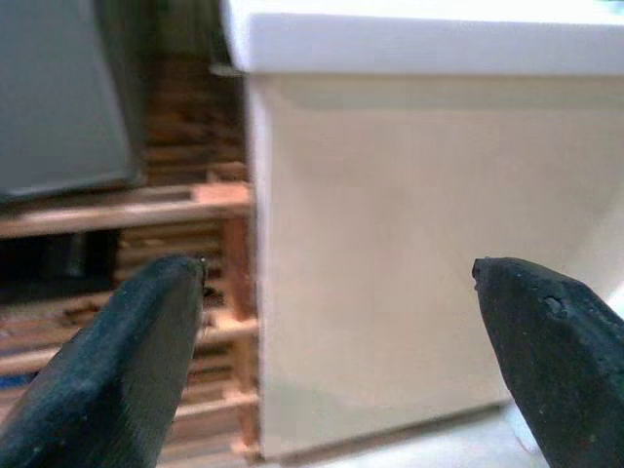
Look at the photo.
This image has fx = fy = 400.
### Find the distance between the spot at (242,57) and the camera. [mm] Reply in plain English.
The spot at (242,57) appears at a camera distance of 249 mm.

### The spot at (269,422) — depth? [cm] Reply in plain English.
In camera coordinates, the spot at (269,422) has a depth of 63.1 cm.

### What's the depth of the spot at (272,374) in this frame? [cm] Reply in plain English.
The spot at (272,374) lies at roughly 53.4 cm from the camera.

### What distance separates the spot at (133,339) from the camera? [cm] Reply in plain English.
The spot at (133,339) appears at a camera distance of 6.4 cm.

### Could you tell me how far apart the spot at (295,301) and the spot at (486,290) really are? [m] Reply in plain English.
The actual distance between the spot at (295,301) and the spot at (486,290) is close to 0.358 m.

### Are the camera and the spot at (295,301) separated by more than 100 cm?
No.

